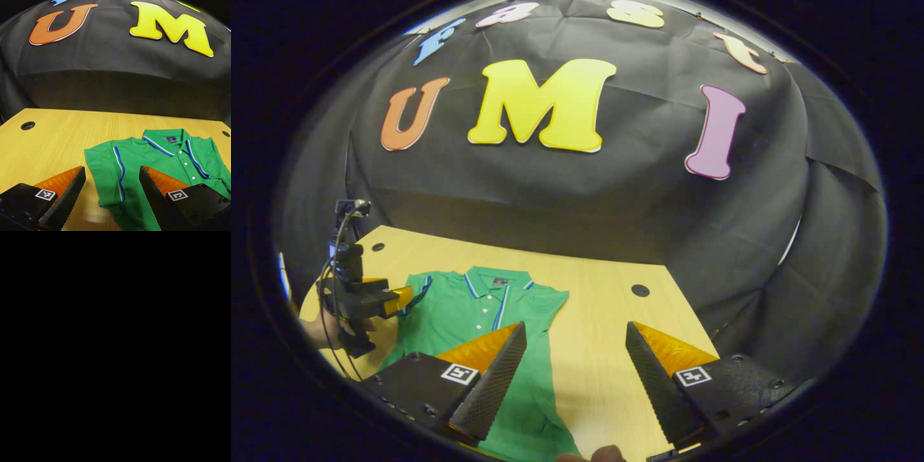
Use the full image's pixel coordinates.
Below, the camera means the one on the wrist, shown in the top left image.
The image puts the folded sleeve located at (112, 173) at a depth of 17.6cm.
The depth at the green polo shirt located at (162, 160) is 20.3cm.
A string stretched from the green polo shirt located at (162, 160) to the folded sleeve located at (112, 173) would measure 12.1cm.
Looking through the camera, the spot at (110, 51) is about 25.6cm away.
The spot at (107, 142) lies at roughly 26.2cm from the camera.
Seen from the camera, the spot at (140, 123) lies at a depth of 35.7cm.
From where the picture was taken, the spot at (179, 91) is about 31.6cm away.
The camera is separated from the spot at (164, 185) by 7.7cm.
